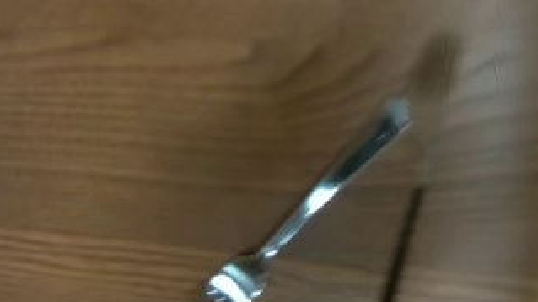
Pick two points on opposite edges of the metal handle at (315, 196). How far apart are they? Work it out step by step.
Real size ≈ 12.1 cm
Edges: (259, 253), (407, 106)
Apparent size = √((407 − 259)² + (253 − 106)²) = 209 px
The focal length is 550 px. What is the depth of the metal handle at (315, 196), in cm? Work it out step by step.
Depth = focal length × real size / apparent size = 550 × 12.1 / 209 = 31.8 cm
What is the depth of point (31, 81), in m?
0.328
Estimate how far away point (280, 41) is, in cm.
29.9
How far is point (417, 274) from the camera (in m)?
0.310
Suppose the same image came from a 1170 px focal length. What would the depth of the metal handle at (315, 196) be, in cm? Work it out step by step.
Depth = focal length × real size / apparent size = 1170 × 12.1 / 209 = 67.7 cm
